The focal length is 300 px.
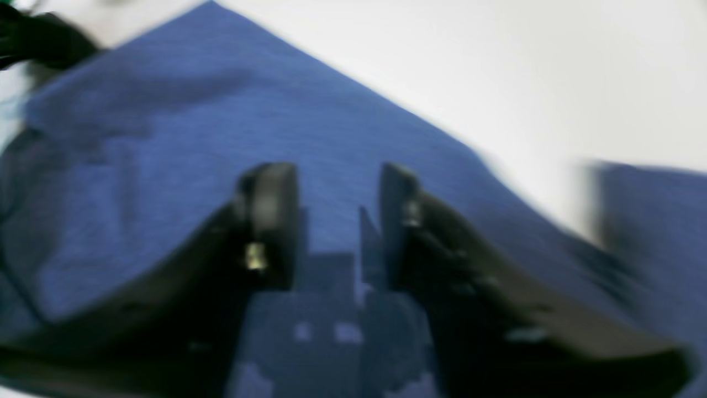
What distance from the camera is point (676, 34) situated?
0.171 m

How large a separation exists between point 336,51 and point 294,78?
0.035 meters

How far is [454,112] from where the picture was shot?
0.184m

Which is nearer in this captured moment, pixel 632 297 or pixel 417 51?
pixel 632 297

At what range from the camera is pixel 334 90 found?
18.2cm

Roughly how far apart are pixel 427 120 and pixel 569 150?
0.081 m

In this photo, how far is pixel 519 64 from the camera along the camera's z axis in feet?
0.597

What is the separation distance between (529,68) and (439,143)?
75 millimetres

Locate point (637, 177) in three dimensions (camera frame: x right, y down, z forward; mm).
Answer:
(138, -11, 147)

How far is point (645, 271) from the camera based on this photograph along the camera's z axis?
0.137 m

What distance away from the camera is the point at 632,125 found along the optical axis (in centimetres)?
16.7

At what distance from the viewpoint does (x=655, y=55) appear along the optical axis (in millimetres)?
170

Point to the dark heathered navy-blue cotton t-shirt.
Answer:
(220, 99)

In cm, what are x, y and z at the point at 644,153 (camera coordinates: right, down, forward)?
(15.8, -2.5, 16.4)

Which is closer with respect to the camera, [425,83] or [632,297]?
[632,297]

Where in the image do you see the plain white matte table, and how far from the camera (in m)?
[553, 66], 0.179 m

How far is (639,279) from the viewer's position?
13.7 centimetres

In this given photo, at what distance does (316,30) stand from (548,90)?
15.0cm
